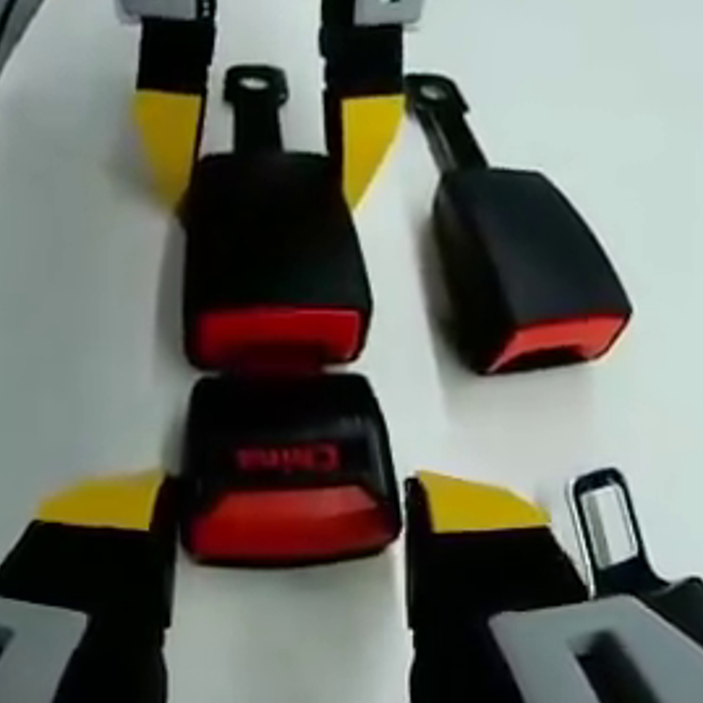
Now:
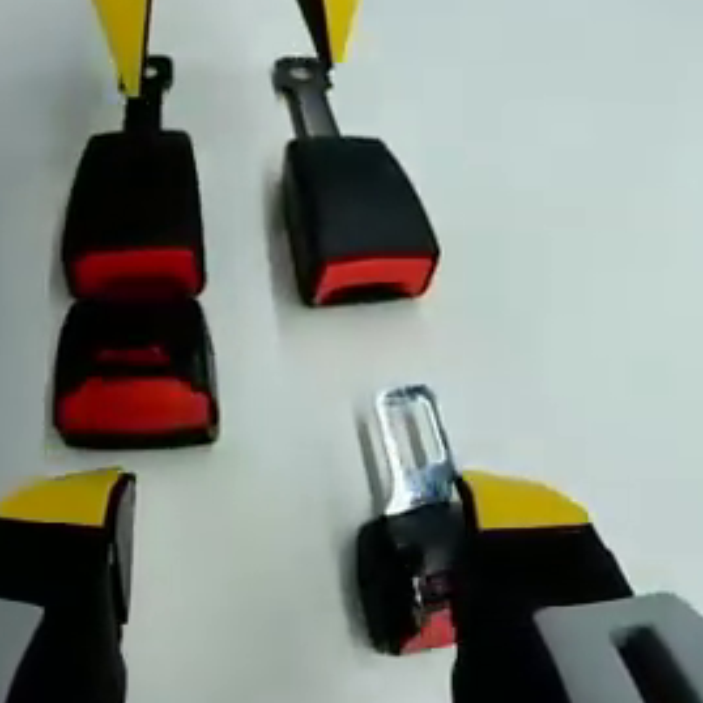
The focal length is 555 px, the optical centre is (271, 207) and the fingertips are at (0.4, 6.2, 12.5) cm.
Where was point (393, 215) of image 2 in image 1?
[578, 267]
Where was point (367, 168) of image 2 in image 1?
[538, 209]
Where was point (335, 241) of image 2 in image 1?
[524, 301]
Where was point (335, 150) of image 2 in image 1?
[498, 186]
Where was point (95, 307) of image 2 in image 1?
[229, 382]
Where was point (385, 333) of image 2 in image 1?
[566, 403]
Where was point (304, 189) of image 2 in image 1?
[473, 234]
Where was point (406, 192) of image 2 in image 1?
[586, 238]
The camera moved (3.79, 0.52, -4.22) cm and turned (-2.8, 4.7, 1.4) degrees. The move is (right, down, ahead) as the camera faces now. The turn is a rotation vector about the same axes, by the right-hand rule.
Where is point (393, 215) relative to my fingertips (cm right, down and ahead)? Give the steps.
Same point in image 1: (578, 267)
Lens distortion: too large to triangulate
Estimated depth ≈ 20.3 cm
Right of the camera = (x - centre x) · depth / focal length = (393 - 271) · 20.3 / 555 = 4.5 cm
Down from the camera = (y - centre y) · depth / focal length = (215 - 207) · 20.3 / 555 = 0.3 cm
From the fingertips = (right, down, depth) - fingertips = (4.5, 0.3, 20.3) - (0.4, 6.2, 12.5) = (4.1, -5.9, 7.8) cm
If I closed now, would that point be between the fingertips? no
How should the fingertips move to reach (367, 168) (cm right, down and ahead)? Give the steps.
Same point in image 1: (538, 209)
Lens distortion: too large to triangulate
Estimated depth ≈ 22.0 cm
Right of the camera = (x - centre x) · depth / focal length = (367 - 271) · 22.0 / 555 = 3.8 cm
Down from the camera = (y - centre y) · depth / focal length = (168 - 207) · 22.0 / 555 = -1.5 cm
From the fingertips = (right, down, depth) - fingertips = (3.8, -1.5, 22.0) - (0.4, 6.2, 12.5) = (3.4, -7.7, 9.5) cm
If I closed now, would that point be between the fingertips? no
